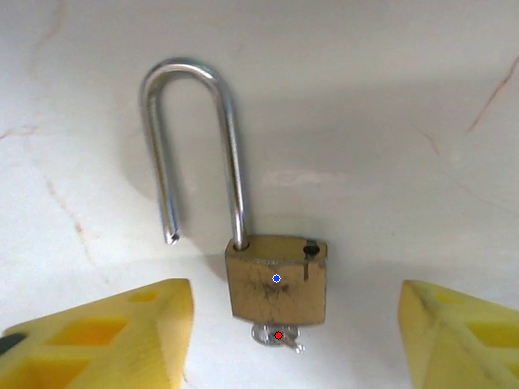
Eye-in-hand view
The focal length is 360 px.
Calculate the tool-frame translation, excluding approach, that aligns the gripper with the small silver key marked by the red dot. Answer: Left 0.6cm and down 3.2cm.
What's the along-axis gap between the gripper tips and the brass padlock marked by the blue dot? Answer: About 1.0cm.
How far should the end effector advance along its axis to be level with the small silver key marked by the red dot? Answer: About 1.4cm.
